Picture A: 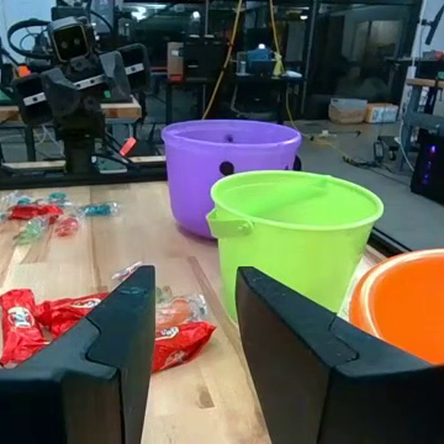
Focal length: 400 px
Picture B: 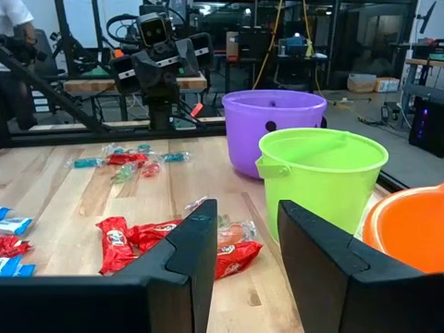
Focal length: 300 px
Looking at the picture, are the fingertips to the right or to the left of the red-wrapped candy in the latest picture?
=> right
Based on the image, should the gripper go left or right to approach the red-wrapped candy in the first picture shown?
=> left
